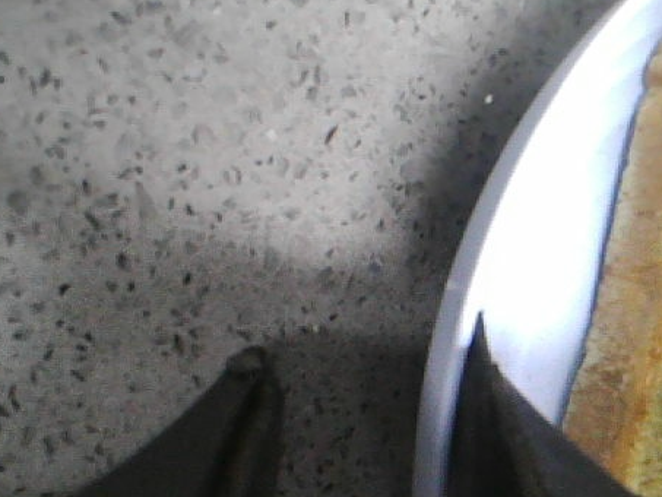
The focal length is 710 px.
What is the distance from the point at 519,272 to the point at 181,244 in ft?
0.22

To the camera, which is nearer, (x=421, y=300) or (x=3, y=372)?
(x=3, y=372)

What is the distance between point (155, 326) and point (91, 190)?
0.96 inches

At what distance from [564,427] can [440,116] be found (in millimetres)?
71

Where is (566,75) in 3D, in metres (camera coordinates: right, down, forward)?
(0.038, -0.028, 0.115)

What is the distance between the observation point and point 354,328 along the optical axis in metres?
0.14

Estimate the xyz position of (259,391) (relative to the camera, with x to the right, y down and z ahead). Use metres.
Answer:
(-0.011, 0.021, 0.107)

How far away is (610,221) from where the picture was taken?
0.505 ft

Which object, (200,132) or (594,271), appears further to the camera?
(594,271)

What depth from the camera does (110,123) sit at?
4.58 inches

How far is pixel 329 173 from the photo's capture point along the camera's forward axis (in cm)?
13.3

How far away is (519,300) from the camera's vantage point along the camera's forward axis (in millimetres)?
145

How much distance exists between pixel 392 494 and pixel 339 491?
1.2cm

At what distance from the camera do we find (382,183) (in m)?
0.14

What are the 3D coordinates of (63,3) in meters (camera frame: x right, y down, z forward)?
(-0.040, -0.037, 0.112)

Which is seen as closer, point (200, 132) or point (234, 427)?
point (234, 427)

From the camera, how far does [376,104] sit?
0.447 ft

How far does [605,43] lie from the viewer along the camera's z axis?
0.12m

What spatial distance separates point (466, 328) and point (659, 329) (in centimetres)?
5.4

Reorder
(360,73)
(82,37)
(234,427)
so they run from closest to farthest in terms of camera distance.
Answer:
(234,427), (82,37), (360,73)

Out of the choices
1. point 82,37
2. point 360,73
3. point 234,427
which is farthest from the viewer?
point 360,73

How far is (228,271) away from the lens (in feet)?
0.41
